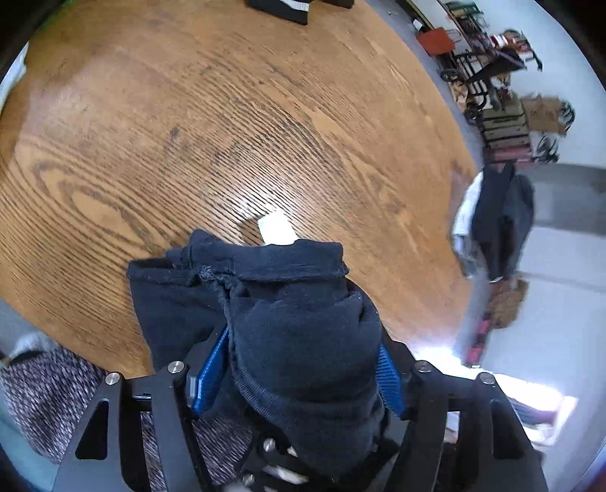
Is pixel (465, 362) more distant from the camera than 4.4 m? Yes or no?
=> No
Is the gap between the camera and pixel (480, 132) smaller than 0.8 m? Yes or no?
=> No
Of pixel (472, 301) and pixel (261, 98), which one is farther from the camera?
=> pixel (472, 301)
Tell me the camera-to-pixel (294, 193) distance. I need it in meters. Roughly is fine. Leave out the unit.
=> 0.2
